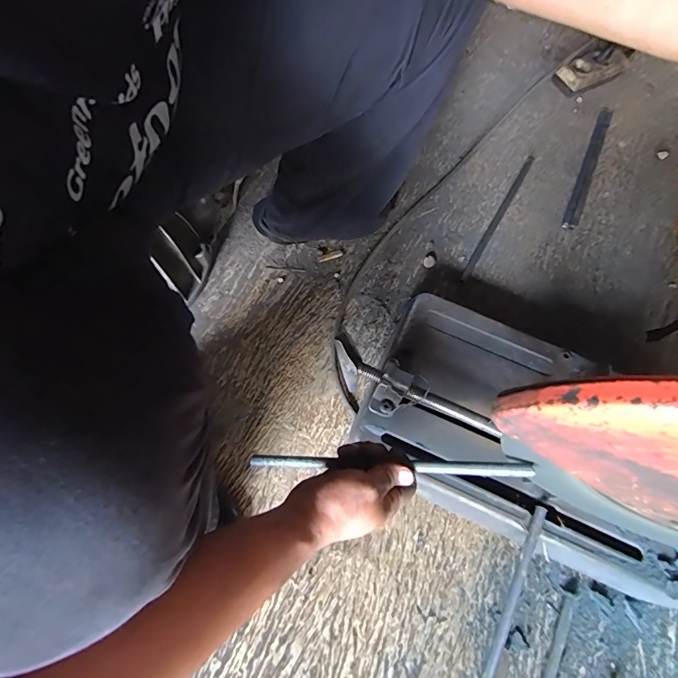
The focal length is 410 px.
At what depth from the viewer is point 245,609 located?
0.279m

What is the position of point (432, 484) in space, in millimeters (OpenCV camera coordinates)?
(113, 175, 491)

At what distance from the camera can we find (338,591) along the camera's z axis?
0.510 metres

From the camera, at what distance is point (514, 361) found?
0.558 metres

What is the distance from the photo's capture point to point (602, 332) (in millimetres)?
629

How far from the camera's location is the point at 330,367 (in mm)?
611

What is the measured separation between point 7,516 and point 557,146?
0.920 m

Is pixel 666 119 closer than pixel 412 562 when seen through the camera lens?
No

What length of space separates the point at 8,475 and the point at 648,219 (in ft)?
3.021

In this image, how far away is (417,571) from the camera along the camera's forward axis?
52.1 cm

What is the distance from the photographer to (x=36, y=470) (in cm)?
13.2

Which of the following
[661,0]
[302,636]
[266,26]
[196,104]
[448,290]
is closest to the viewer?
[661,0]

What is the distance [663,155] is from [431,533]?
0.803 meters

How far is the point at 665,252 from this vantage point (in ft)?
2.291

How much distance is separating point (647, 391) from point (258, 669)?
1.706ft

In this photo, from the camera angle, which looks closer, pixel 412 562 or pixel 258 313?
pixel 412 562

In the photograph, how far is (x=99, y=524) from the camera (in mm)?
142

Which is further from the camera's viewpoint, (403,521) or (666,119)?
(666,119)

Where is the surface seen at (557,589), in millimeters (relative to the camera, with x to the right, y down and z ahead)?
(277, 318, 519)

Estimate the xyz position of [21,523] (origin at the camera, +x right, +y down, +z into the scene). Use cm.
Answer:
(-10.0, 5.8, 12.8)

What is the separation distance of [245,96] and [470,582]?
0.602 metres

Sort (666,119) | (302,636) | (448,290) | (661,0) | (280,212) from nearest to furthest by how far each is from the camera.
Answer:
(661,0) → (302,636) → (280,212) → (448,290) → (666,119)

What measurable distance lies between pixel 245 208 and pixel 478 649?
2.345 feet
